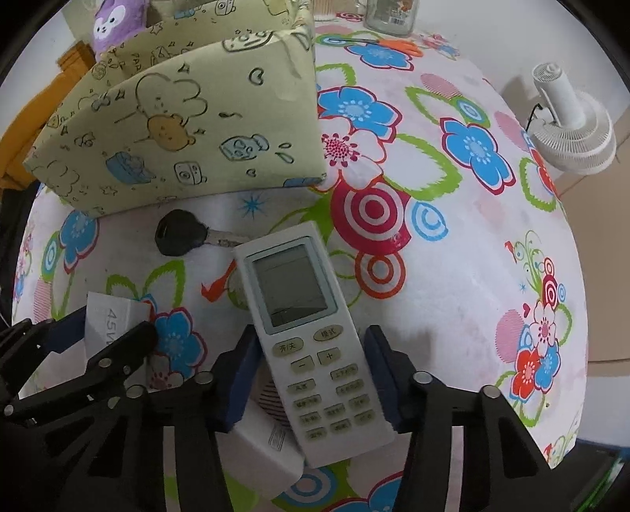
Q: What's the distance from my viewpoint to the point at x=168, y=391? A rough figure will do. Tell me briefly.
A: Relative to the camera, the point at x=168, y=391 sits at a depth of 3 inches.
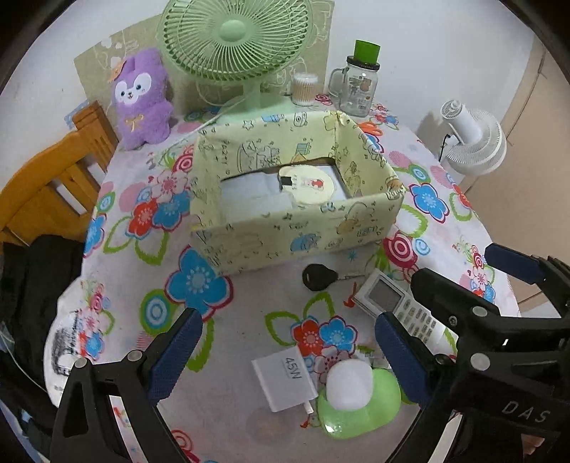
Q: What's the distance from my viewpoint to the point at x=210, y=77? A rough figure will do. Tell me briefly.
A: Relative to the camera, the point at x=210, y=77 sits at a depth of 10 inches.
